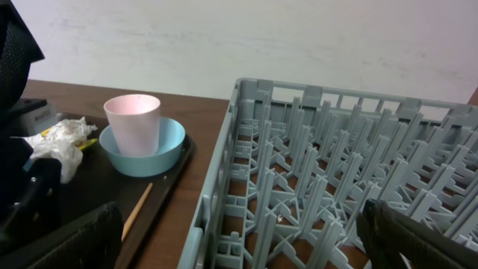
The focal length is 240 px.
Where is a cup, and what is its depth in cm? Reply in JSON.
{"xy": [142, 129], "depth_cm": 32.9}
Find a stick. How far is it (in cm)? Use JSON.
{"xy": [131, 217], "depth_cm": 27.8}
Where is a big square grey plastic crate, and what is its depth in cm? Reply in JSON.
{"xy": [419, 168], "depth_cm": 41.6}
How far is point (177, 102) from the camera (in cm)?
57.3
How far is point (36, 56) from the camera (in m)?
0.166
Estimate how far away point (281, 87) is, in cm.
46.8
